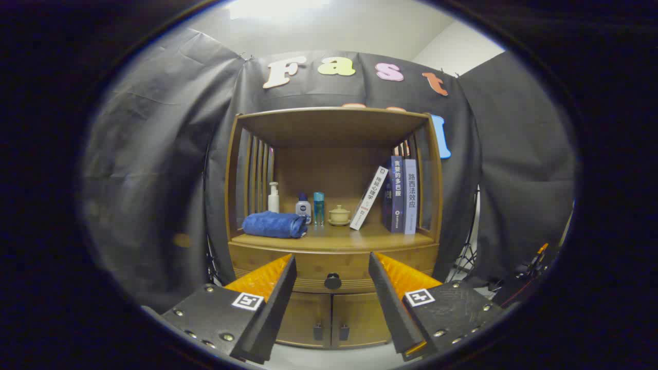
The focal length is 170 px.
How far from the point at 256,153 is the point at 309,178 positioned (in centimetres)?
25.9

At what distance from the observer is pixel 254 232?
41.9 cm

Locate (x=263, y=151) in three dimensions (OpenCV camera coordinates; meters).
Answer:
(-0.263, -0.178, 0.596)

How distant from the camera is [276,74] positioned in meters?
0.744

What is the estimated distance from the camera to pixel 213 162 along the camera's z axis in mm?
674

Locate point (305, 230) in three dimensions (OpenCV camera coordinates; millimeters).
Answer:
(-81, 134, 487)

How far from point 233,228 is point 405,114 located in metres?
0.570

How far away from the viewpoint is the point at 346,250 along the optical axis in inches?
13.99

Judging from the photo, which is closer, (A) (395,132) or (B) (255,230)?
(B) (255,230)

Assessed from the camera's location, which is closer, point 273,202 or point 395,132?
point 395,132

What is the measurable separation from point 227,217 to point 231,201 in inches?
1.92

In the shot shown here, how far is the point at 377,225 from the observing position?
23.47 inches

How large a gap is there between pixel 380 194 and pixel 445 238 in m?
0.537

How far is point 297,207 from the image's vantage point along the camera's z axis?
0.642 metres

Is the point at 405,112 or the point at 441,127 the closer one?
the point at 405,112

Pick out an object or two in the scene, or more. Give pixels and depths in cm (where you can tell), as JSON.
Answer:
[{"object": "lidded ceramic cup", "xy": [339, 214], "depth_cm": 60.6}, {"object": "wooden cabinet", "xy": [334, 328]}, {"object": "tripod", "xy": [468, 257]}, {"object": "rolled blue towel", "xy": [274, 224], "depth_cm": 42.1}, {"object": "countertop", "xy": [334, 237], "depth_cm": 44.5}, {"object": "white pump bottle", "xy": [274, 197], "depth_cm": 61.7}]

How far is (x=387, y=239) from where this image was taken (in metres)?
0.409

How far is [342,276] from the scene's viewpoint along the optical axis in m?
0.339
